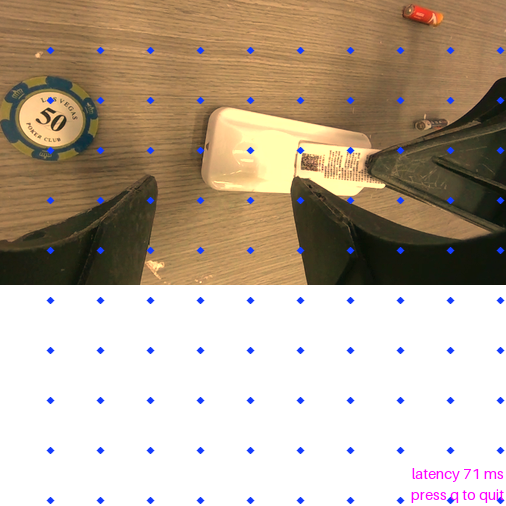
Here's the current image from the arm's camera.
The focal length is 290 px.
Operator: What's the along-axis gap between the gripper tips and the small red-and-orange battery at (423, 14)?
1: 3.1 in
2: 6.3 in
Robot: 2
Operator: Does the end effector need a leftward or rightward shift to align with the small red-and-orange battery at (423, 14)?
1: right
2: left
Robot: 1
